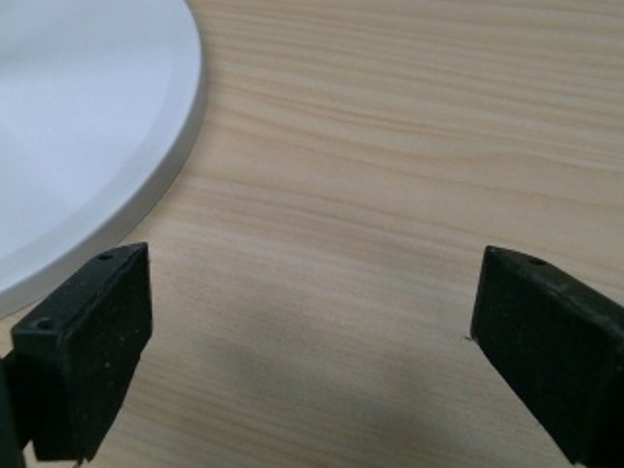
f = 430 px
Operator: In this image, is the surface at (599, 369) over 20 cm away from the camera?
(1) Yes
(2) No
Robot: 2
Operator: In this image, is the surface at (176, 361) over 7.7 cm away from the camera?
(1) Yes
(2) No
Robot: 1
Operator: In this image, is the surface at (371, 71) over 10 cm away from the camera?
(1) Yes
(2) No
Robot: 1
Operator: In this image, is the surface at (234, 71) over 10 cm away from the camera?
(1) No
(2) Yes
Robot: 2
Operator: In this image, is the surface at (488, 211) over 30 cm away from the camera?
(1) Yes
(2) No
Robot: 2
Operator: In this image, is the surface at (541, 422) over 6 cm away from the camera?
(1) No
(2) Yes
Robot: 2
